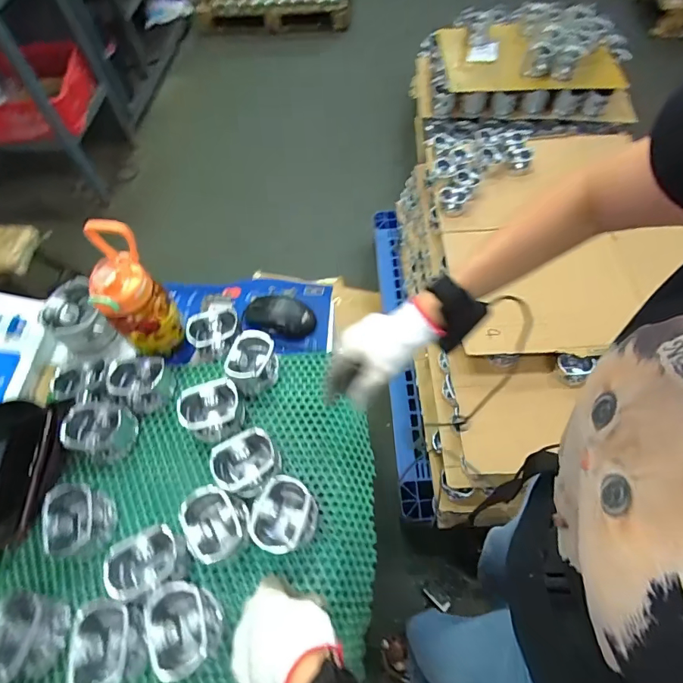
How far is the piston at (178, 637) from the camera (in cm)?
42.9
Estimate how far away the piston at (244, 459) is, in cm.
51.9
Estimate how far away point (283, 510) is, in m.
0.46
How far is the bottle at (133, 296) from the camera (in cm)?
58.1
